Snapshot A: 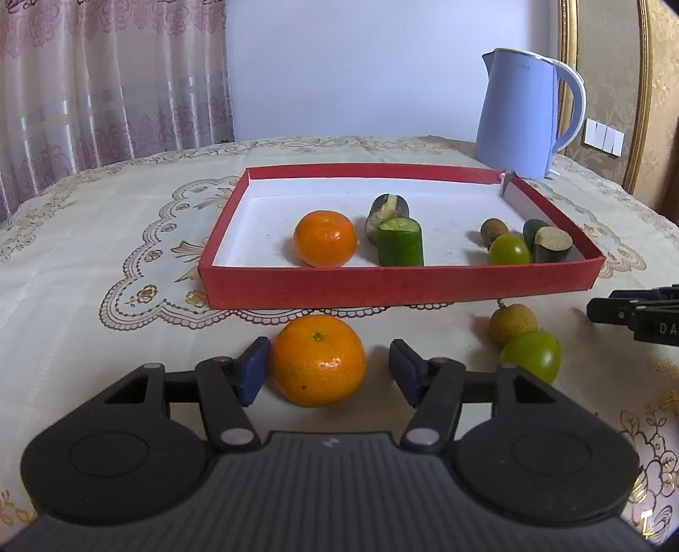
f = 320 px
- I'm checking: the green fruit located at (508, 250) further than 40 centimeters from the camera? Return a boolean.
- False
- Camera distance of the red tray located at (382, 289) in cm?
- 19.0 centimeters or so.
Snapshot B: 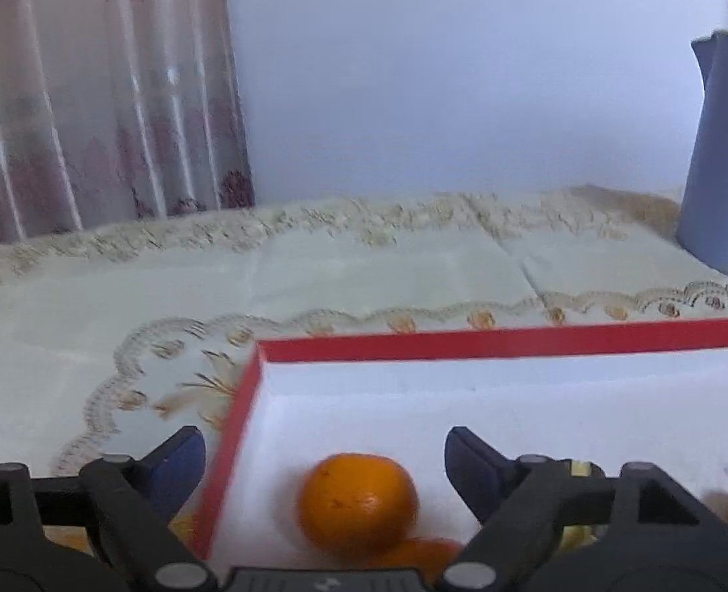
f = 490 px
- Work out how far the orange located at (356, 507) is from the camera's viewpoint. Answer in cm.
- About 15.1 centimeters from the camera.
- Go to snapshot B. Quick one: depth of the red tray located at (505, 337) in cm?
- The camera is 24.6 centimeters from the red tray located at (505, 337).
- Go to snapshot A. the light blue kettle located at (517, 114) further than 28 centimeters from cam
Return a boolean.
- True
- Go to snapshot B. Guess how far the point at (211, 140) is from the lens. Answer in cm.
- Approximately 116.3 centimeters.
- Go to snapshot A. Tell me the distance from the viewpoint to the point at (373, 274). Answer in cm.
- The point at (373, 274) sits about 18.1 centimeters away.
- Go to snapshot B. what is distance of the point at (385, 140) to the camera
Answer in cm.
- Depth: 109.2 centimeters.
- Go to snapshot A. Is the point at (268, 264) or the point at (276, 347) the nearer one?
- Looks like the point at (276, 347).
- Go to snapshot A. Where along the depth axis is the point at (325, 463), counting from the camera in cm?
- Approximately 5.3 centimeters.
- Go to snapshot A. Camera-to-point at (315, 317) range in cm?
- Approximately 14.3 centimeters.
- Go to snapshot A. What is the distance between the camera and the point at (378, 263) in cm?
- 23.7 centimeters.
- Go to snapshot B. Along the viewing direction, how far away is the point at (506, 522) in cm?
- I'd estimate 7.4 centimeters.
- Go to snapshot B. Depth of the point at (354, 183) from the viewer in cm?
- I'd say 116.5 centimeters.
